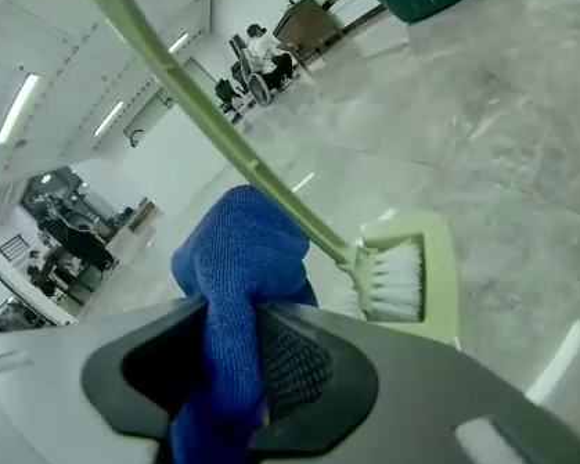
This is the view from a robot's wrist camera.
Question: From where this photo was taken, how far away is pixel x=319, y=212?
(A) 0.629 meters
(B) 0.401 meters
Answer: (B)

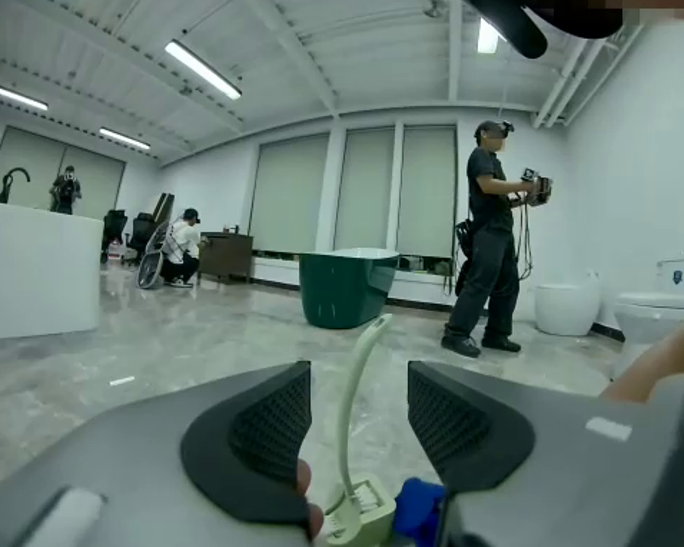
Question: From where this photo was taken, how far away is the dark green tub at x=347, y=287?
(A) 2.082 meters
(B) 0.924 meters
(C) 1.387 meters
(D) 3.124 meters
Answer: (C)

